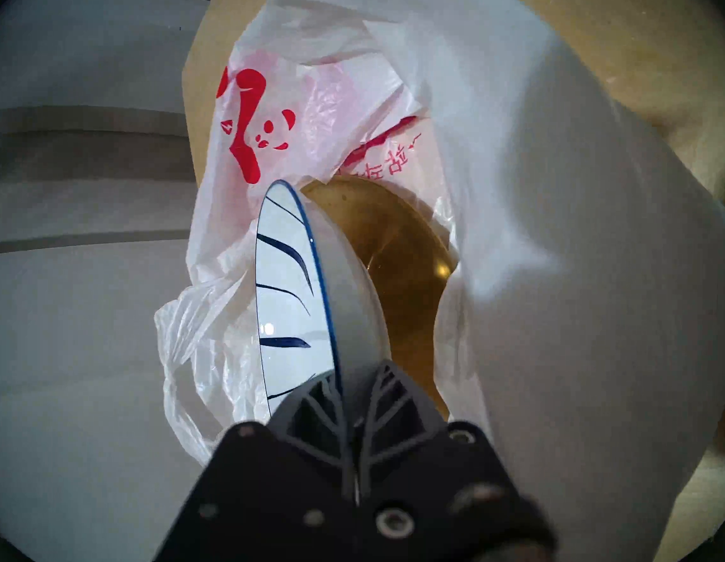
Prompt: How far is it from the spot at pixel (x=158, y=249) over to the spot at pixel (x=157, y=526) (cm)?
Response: That's roughly 116.0cm.

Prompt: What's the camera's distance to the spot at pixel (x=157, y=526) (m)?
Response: It's about 1.003m away.

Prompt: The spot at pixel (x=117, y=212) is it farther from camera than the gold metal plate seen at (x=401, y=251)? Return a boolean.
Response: true

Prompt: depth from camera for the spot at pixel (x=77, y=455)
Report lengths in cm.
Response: It's about 93.0cm away.

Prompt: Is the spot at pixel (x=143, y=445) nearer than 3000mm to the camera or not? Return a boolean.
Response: true

